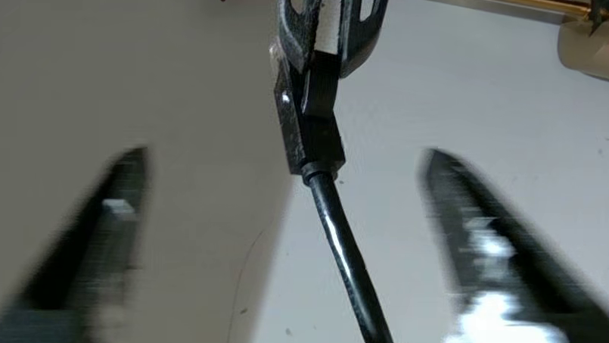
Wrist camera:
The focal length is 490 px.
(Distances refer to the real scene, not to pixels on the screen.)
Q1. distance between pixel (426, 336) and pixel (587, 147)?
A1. 279 mm

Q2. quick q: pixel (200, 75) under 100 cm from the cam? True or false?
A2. true

